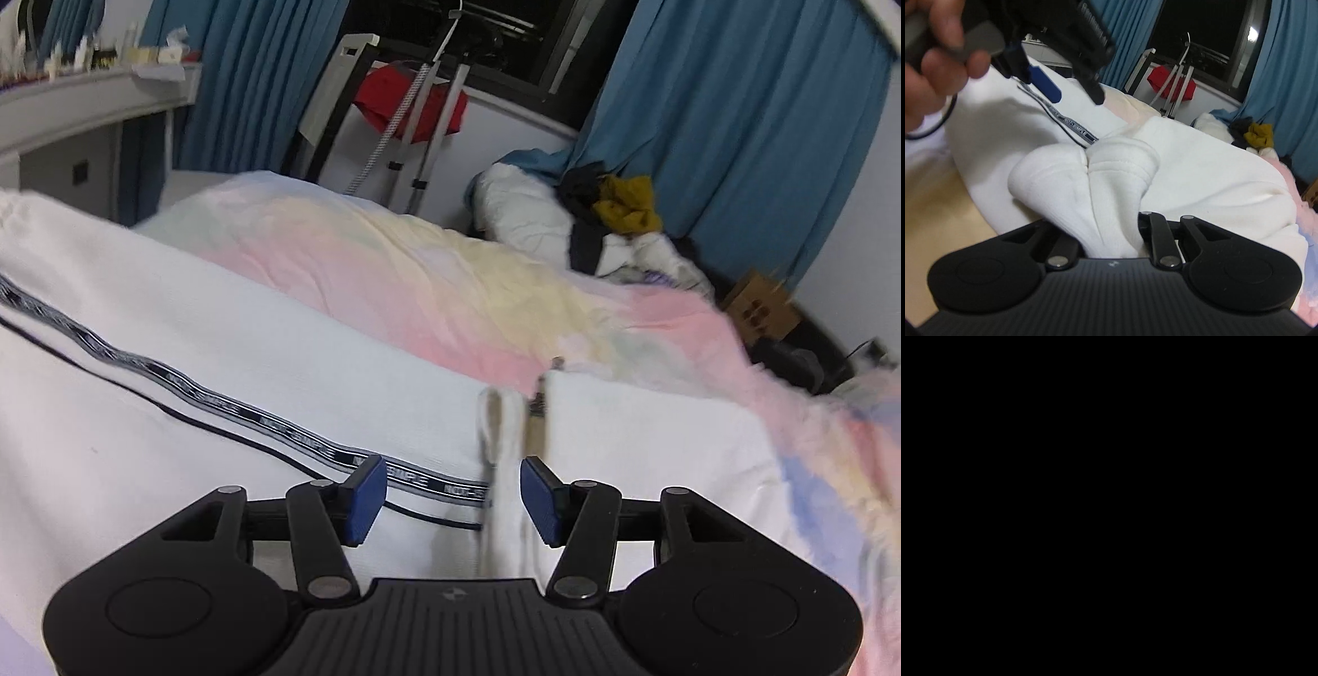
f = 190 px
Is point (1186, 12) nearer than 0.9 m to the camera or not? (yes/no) no
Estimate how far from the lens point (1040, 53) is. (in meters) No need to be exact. 1.2
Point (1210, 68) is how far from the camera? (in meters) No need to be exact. 1.5
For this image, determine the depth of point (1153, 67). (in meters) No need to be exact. 1.6
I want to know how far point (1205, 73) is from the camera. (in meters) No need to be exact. 1.5
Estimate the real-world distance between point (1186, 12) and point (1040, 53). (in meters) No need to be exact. 1.5
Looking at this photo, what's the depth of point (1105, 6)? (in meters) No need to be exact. 1.6
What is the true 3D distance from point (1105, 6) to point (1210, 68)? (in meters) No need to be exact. 1.3
